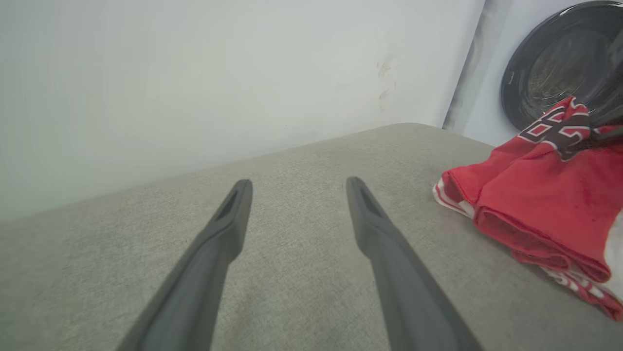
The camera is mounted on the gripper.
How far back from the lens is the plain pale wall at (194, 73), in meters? 0.435 meters
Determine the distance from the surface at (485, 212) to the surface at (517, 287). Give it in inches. 2.8 inches
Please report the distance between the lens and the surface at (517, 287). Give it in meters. 0.197 meters
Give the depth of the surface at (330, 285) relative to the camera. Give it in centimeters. 18.6 centimeters
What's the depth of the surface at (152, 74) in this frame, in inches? 15.6 inches
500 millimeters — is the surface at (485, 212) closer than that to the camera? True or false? true
